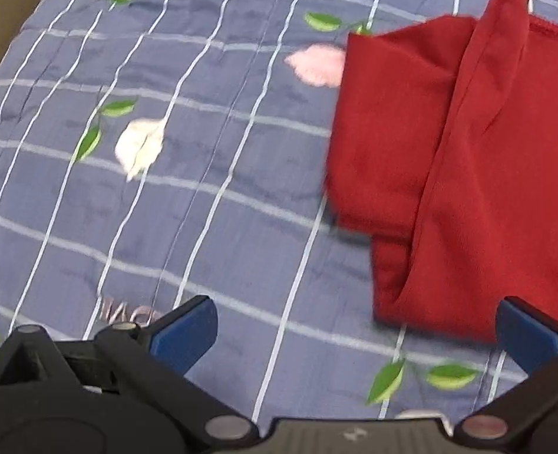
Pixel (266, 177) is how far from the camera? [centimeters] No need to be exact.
31 centimeters
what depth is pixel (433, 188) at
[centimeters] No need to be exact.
24 centimeters
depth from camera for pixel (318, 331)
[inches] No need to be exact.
10 inches
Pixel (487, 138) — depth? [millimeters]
253 millimeters
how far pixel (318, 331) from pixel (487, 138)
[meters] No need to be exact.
0.16 meters
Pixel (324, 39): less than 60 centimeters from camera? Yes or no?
yes
